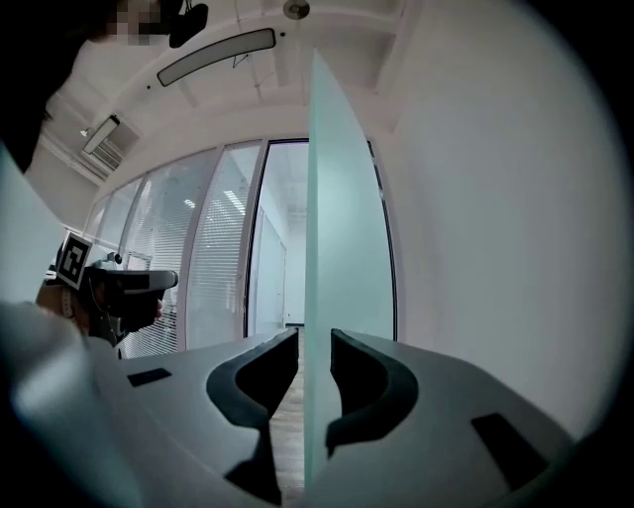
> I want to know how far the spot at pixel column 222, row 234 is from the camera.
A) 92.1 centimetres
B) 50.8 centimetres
A
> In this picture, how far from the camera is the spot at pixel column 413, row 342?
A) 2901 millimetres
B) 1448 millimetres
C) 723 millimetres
C
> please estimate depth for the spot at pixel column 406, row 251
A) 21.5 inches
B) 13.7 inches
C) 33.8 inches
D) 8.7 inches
C
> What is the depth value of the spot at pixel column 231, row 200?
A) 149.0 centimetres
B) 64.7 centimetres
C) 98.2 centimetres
C
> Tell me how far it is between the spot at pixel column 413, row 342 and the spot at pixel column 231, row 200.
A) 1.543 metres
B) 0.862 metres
A
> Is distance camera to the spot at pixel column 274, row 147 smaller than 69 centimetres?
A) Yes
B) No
B
